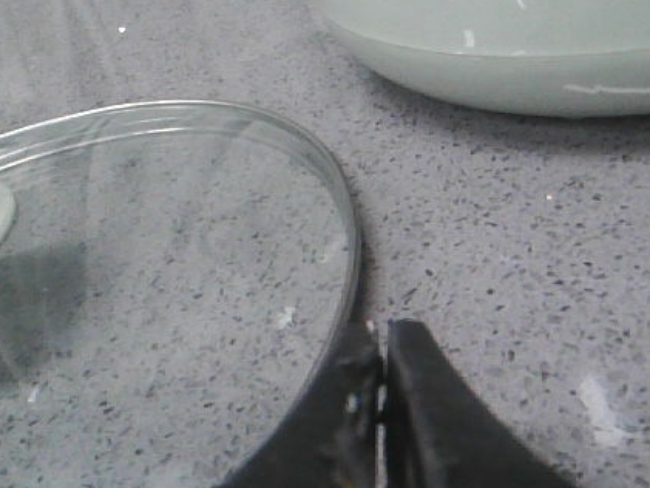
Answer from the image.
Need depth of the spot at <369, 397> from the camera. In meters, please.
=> Roughly 0.090 m.
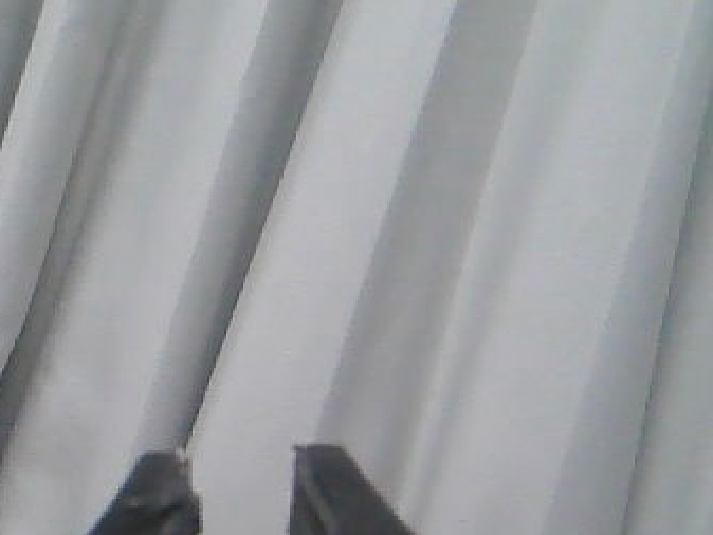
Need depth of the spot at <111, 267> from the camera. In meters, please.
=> Roughly 0.691 m.
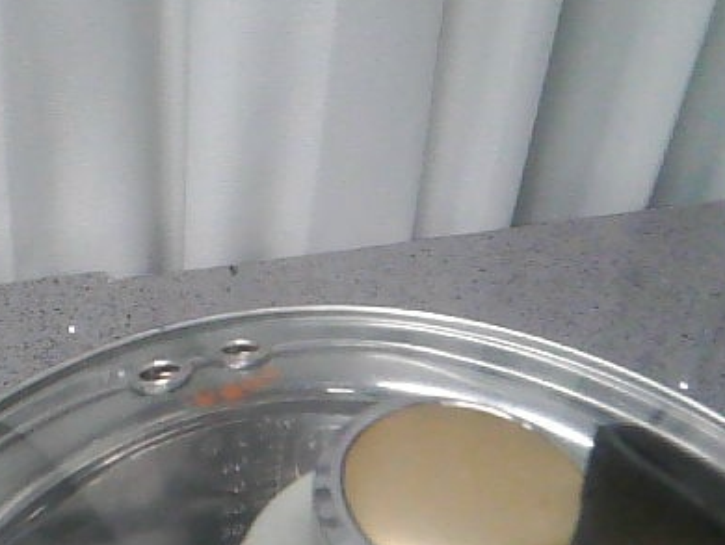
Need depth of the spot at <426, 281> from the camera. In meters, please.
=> Roughly 0.549 m.
